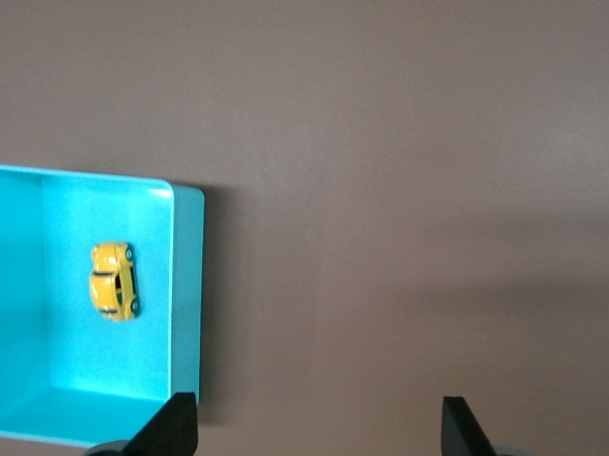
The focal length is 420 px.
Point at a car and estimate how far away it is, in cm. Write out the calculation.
Location: (113, 282)
Edge pixels: (108, 242), (116, 321)
Size in the image = √((116 - 108)² + (321 - 242)²) = 79 px
Real size ≈ 10.3 cm
Distance from the camera = focal length · real size / size in the image = 420 · 10.3 / 79 = 54.8 cm
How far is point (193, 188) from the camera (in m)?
0.49
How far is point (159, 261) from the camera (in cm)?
55.3
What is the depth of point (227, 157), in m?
0.52
